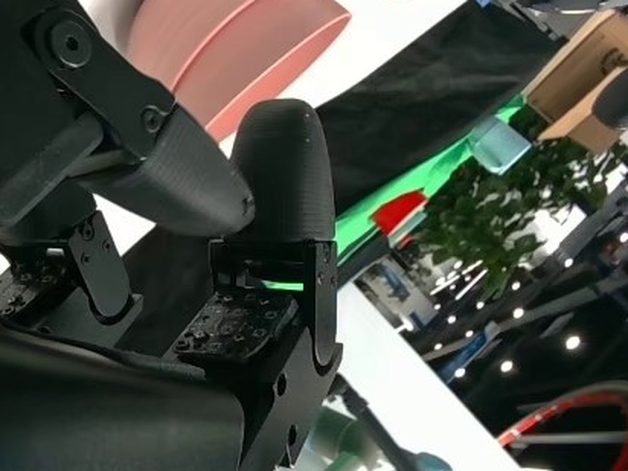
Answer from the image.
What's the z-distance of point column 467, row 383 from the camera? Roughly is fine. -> About 5.5 m.
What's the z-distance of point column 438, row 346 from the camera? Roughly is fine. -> About 5.5 m.
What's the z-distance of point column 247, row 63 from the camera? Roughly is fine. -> About 0.3 m.
